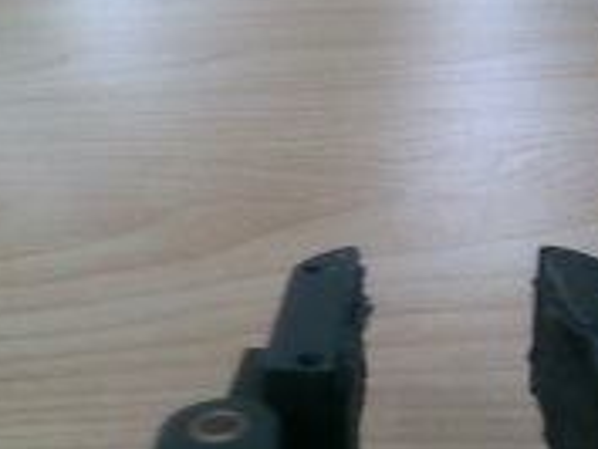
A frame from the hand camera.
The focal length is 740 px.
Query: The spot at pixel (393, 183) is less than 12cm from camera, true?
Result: no
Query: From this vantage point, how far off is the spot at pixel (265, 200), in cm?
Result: about 21.6cm
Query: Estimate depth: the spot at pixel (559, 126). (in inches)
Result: about 9.1in
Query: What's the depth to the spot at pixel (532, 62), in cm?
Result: about 26.5cm
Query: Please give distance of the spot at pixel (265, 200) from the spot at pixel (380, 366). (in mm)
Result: about 72mm
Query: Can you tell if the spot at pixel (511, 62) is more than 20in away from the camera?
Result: no
